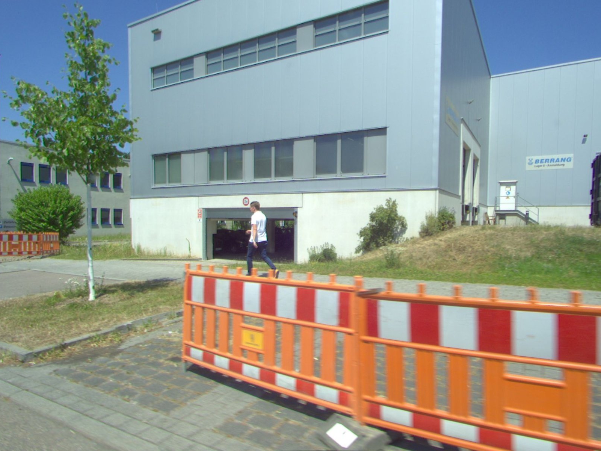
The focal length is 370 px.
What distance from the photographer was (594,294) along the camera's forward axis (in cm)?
637

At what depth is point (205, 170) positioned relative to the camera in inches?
777

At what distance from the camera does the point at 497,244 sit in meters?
10.6

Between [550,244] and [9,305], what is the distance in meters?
12.7

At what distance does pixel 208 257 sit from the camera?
20074mm

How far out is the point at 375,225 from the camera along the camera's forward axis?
1408 cm

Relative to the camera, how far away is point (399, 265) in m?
9.67

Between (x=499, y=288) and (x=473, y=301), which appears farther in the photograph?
(x=499, y=288)

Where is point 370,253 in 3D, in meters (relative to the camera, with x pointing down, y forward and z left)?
(1.00, 13.71, -2.66)

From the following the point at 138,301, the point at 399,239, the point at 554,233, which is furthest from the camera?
the point at 399,239

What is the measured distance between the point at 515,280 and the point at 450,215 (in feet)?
18.7

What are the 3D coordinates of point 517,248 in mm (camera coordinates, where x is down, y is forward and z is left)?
(643, 10178, -6205)

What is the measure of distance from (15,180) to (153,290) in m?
30.2

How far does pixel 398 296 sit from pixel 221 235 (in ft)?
64.8

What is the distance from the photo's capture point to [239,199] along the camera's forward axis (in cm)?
1839

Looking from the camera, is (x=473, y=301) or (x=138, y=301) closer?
(x=473, y=301)

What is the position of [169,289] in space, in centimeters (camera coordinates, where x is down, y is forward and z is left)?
(134, 820, 284)

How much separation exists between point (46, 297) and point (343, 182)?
10751 millimetres

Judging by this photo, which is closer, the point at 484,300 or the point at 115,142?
the point at 484,300

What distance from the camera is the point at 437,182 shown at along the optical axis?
1327 centimetres

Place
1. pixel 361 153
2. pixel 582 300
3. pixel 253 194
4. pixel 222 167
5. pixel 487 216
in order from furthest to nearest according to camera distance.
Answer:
pixel 487 216, pixel 222 167, pixel 253 194, pixel 361 153, pixel 582 300

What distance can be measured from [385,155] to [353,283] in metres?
7.66

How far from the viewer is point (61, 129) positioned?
6.73 m
